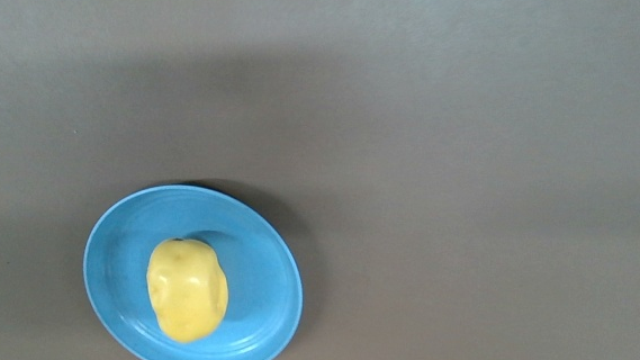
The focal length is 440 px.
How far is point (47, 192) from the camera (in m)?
0.393
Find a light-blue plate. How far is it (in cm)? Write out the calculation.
Pixel: (259, 325)
Endpoints: (92, 231), (294, 332)
Size in pixels = √((294 − 92)² + (332 − 231)²) = 226 px
Actual size ≈ 20.0 cm
Distance = focal length × actual size / size in pixels = 440 × 20.0 / 226 = 38.9 cm
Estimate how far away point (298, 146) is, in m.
0.348
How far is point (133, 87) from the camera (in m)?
0.344
